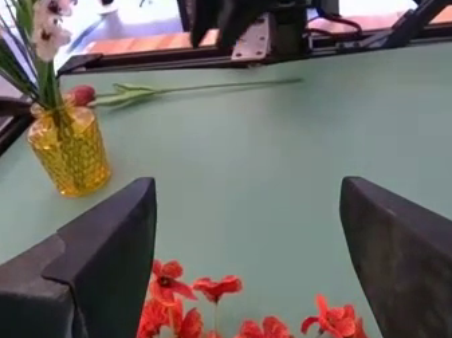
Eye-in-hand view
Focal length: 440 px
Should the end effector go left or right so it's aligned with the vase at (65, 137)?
Left!
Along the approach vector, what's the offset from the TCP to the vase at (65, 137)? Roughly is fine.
Around 12 inches to go.
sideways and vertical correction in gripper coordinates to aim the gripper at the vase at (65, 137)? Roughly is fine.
The gripper should go 6 inches left and 4 inches down.
